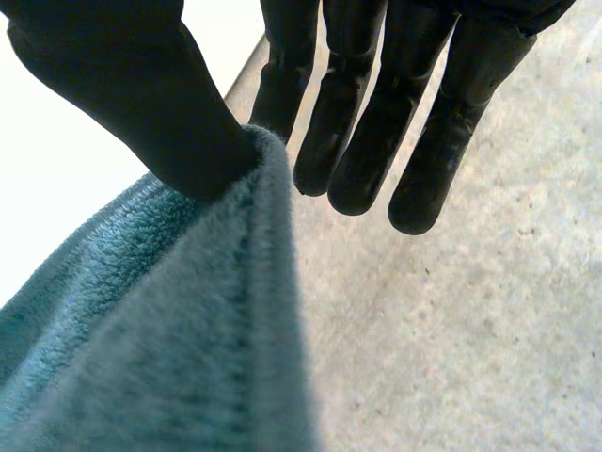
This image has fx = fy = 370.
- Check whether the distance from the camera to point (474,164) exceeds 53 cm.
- Yes
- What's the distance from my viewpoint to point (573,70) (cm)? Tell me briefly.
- About 64.6 cm from the camera.
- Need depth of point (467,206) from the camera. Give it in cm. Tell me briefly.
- Its depth is about 67.1 cm.
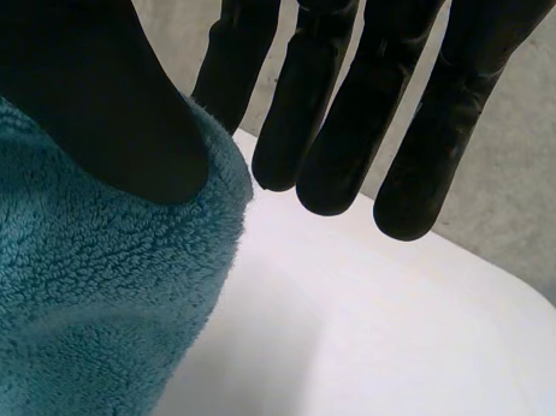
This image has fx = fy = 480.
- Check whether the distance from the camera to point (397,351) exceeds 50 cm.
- No
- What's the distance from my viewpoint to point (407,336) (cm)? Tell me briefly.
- About 35.1 cm from the camera.
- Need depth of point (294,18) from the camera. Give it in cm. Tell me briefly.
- Its depth is about 58.9 cm.
